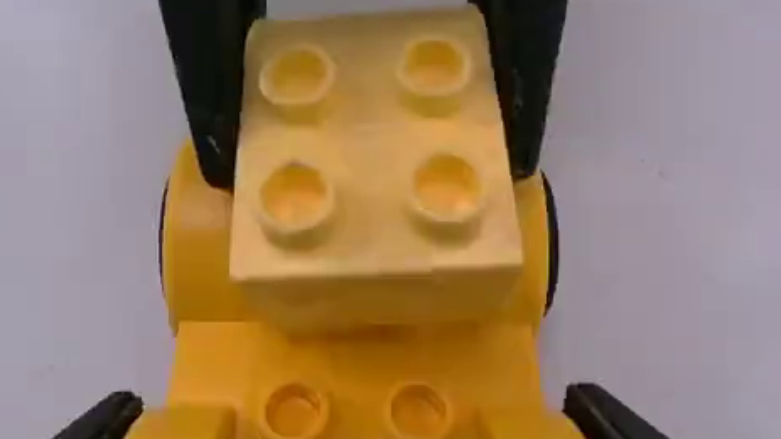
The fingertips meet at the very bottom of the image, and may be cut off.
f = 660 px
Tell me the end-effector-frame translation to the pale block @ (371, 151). Right 0.2 centimeters; up 4.0 centimeters; forward 0.7 centimeters.
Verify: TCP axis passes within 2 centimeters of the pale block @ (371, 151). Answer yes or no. No.
